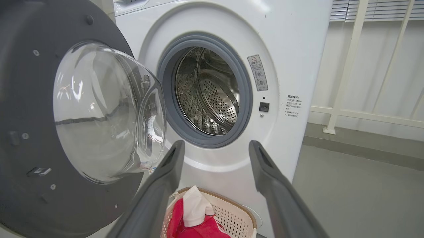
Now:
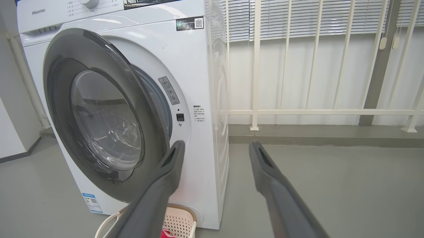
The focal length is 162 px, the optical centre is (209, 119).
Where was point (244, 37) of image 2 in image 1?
[340, 16]
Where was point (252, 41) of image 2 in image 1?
[351, 22]
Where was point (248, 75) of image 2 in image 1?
[335, 65]
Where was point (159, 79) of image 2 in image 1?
[248, 57]
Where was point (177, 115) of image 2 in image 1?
[261, 104]
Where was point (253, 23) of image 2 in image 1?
[355, 0]
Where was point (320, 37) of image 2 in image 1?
out of view
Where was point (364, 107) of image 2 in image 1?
out of view
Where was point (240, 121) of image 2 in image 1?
[312, 119]
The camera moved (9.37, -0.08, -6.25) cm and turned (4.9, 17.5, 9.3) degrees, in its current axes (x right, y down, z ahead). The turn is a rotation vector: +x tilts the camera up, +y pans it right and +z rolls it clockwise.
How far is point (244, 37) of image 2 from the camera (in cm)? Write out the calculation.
Match in image 1: (340, 16)
Lens distortion: too large to triangulate
Estimated depth ≈ 119.1 cm
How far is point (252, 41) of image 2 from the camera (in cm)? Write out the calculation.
Match in image 1: (351, 22)
Lens distortion: too large to triangulate
Estimated depth ≈ 119.7 cm
